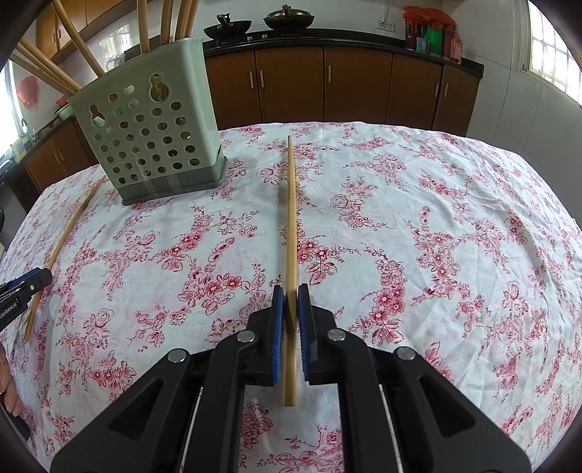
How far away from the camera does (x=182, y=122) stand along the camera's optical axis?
5.84 inches

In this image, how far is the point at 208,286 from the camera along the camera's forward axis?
133mm

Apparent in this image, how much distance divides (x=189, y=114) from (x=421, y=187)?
21.8 centimetres

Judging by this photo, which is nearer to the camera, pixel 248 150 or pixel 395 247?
pixel 395 247

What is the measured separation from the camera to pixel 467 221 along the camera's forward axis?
16.0cm

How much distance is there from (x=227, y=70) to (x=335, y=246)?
4.114 ft

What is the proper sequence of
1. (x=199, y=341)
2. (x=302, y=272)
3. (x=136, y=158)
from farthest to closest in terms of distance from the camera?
(x=136, y=158)
(x=302, y=272)
(x=199, y=341)

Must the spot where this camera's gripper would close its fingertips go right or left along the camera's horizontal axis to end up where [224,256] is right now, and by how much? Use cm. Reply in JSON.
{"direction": "left", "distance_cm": 4.6}

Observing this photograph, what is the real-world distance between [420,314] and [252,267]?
10.9 cm

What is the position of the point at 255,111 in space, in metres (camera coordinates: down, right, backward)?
(-0.724, -0.203, -1.146)

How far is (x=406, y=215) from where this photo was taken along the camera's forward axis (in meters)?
0.167

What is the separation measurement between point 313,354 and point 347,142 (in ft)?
0.803

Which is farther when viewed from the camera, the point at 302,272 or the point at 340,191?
the point at 340,191

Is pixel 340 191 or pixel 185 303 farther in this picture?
pixel 340 191

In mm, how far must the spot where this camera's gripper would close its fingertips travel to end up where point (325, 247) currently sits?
41

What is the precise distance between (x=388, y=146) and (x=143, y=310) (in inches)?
11.83

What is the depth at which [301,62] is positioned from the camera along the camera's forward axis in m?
0.931

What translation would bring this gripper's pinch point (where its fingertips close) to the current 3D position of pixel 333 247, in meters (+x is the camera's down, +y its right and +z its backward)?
(-0.029, 0.027, -0.020)

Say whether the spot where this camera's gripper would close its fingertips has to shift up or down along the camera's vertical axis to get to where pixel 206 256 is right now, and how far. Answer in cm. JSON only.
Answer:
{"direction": "up", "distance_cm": 2.2}

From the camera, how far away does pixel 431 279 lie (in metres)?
0.126

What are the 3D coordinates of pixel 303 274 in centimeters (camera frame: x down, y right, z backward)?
(2.3, 0.8, -13.6)

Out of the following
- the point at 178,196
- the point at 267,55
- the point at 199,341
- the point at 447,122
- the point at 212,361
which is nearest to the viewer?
the point at 212,361

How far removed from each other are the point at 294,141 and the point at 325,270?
17.6cm

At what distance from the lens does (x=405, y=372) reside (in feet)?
0.182

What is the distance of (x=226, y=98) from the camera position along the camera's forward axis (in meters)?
1.066

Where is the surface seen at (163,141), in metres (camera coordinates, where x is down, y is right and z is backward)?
(-0.080, -0.108, -0.156)

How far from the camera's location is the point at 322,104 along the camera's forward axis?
1.129m
